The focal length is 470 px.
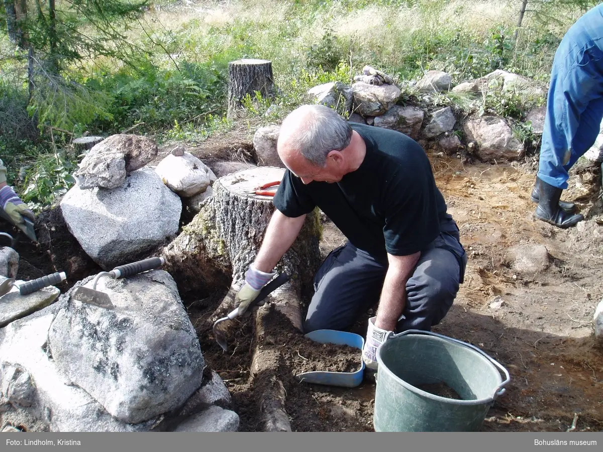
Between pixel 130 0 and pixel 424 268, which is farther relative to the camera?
pixel 130 0

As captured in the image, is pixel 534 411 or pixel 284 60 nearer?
pixel 534 411

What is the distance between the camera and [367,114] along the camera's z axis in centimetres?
555

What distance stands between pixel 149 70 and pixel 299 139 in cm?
596

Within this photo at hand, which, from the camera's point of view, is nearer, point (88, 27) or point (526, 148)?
point (526, 148)

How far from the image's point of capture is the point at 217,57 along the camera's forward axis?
27.9 ft

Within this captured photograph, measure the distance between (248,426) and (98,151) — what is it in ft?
8.24

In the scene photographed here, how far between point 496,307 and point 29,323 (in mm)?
2739

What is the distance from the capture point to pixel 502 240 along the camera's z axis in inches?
158

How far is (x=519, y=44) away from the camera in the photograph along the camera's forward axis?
270 inches

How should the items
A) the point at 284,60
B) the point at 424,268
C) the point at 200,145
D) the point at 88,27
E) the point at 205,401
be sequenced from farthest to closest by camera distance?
the point at 88,27 → the point at 284,60 → the point at 200,145 → the point at 424,268 → the point at 205,401

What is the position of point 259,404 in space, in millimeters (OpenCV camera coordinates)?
(-194, 816, 2137)

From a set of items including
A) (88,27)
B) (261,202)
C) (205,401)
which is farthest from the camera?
(88,27)

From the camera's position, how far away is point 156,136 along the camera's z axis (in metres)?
5.59

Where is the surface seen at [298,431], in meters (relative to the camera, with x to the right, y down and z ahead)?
(-0.01, 0.91, 2.06)

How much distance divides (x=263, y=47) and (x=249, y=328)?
6.70 m

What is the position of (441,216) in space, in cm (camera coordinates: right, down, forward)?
(78, -5, 259)

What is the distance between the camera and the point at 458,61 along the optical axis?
21.8ft

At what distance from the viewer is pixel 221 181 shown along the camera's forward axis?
3025mm

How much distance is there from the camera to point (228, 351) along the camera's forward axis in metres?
2.68

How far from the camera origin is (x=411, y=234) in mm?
2197

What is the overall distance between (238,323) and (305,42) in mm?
6489

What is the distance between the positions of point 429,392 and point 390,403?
1.52ft
